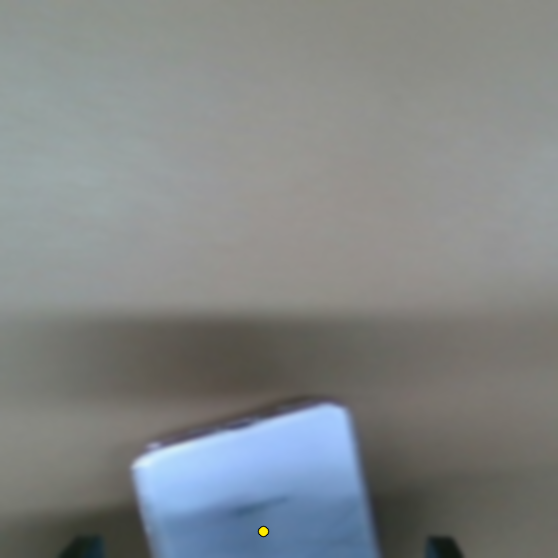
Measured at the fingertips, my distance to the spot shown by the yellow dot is 0.6 centimetres.
